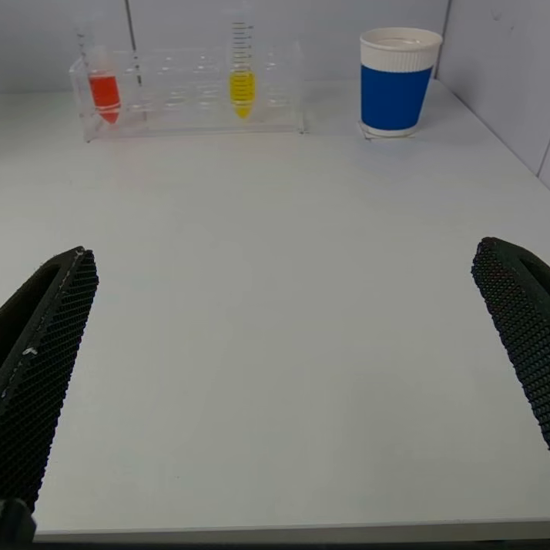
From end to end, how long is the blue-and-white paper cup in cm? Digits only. 10.7
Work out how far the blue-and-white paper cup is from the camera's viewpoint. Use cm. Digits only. 45.4
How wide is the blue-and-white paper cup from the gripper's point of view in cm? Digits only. 6.3
